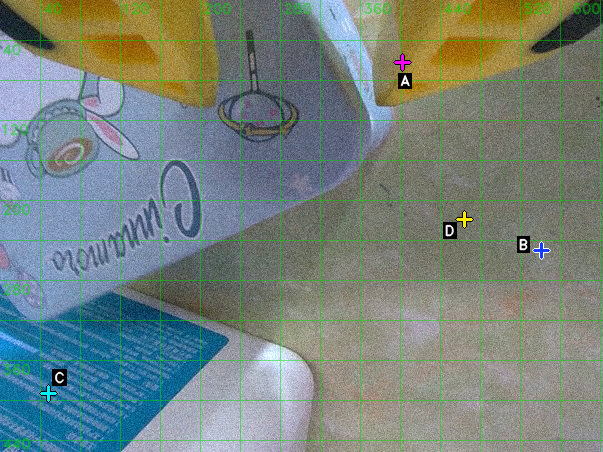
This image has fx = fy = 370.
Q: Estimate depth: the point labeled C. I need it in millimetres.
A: 153 mm.
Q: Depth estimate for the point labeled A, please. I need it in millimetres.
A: 71 mm.
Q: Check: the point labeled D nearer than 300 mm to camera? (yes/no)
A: Yes.
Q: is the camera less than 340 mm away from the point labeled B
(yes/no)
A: Yes.
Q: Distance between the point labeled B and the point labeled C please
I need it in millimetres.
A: 210 mm.
